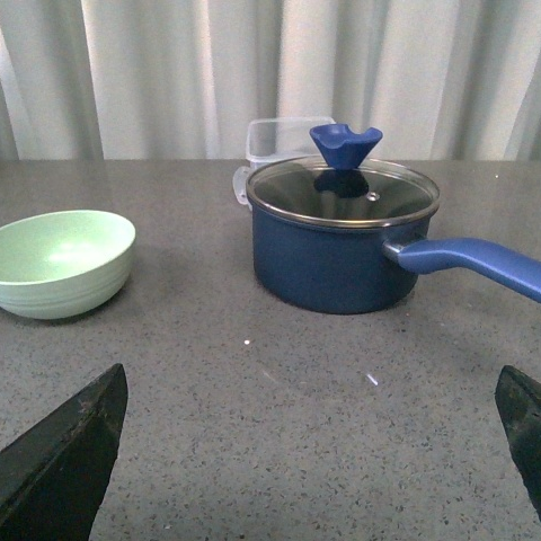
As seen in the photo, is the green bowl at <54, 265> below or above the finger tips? Above.
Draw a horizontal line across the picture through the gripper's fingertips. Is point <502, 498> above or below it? Below.
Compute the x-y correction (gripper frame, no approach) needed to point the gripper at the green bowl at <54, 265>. Left 21.4 centimeters, then down 13.8 centimeters.
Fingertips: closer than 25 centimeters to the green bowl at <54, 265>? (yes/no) No.
